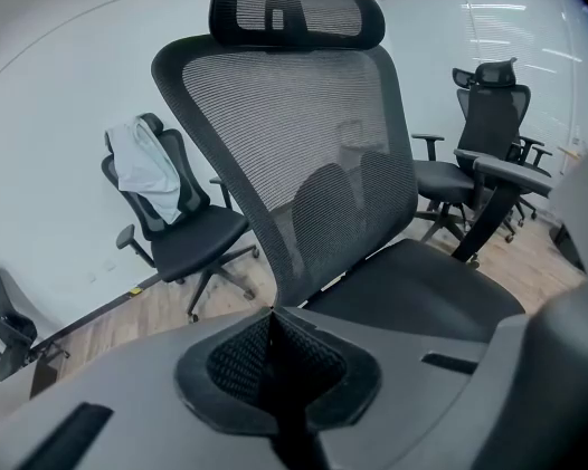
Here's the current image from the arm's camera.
Depth to the chair at (292, 137), please. Answer in centimetres. 23.8 cm.
Point (204, 211) — depth? Answer in centimetres. 97.6 cm.
distance camera point (208, 294)
Answer in centimetres. 100.3 cm.
I'm trying to tell which is farther from the camera, point (341, 295) or point (367, 197). Point (341, 295).
What depth does the camera see point (294, 106) at? Answer in centimetres. 22.7 cm.
Along the viewing direction, how far away is point (253, 224)? Answer in centimetres. 23.4 cm.
Quick one: depth of point (202, 178)? Answer in centimetres. 97.2 cm.
